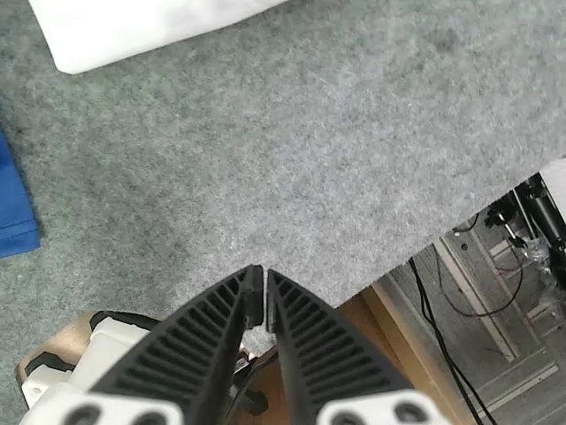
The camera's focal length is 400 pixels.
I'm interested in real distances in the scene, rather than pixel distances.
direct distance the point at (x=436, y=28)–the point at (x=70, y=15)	18.9 cm.
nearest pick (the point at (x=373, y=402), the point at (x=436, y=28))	The point at (x=373, y=402).
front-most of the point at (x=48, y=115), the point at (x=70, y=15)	The point at (x=70, y=15).
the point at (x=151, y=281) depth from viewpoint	25.0 cm.
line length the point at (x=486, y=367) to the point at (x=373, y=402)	138.2 cm.
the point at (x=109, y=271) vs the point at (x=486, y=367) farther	The point at (x=486, y=367).
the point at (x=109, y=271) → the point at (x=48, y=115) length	9.5 cm.
